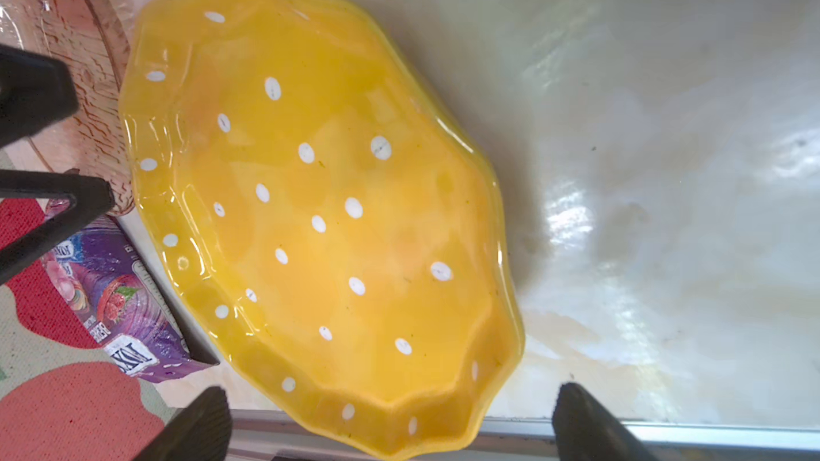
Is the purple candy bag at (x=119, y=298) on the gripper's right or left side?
Easy: left.
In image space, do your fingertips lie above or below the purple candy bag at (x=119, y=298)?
The fingertips appear below the purple candy bag at (x=119, y=298) in the picture.
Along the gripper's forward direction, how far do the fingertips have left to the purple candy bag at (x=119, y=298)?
I'd say 146 millimetres.
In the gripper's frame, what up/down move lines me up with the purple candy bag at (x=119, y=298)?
You'd move 98 millimetres down.
